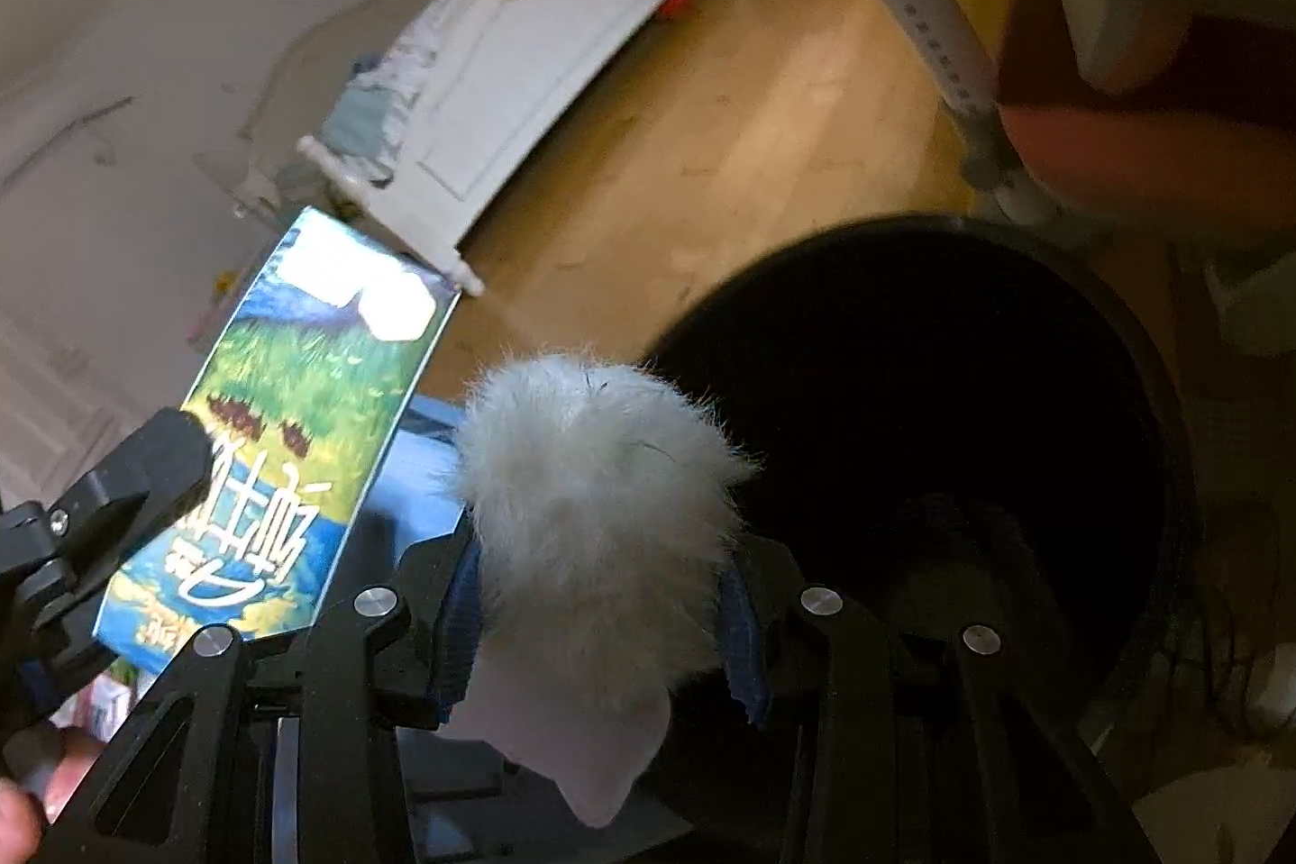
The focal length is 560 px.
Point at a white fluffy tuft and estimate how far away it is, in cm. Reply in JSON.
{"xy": [594, 480], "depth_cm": 9.5}
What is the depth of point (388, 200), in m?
1.441
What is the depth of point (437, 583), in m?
0.085
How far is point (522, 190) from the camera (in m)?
1.911
